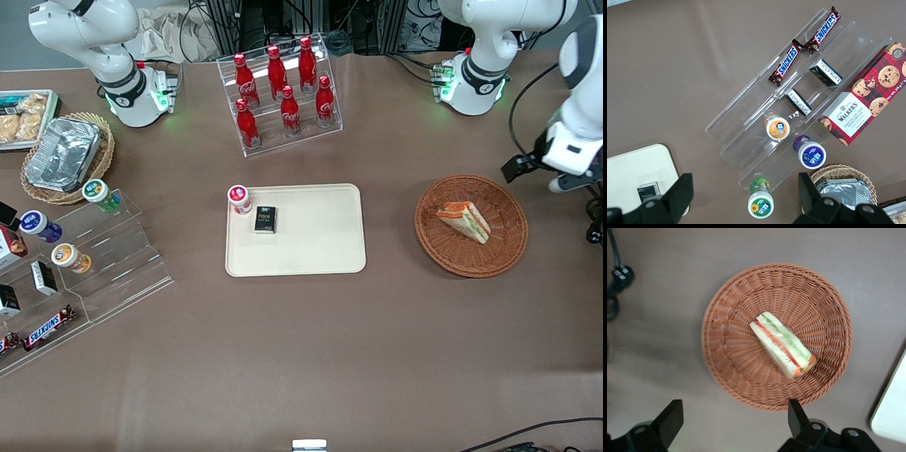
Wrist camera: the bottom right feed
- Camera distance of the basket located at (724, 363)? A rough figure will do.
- Around 0.39 meters.
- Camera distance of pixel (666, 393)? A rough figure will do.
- Around 0.44 meters.
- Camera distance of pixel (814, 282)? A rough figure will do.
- Around 0.33 meters.
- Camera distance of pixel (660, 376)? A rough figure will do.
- Around 0.43 meters.
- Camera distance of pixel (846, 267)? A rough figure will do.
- Around 0.37 meters.
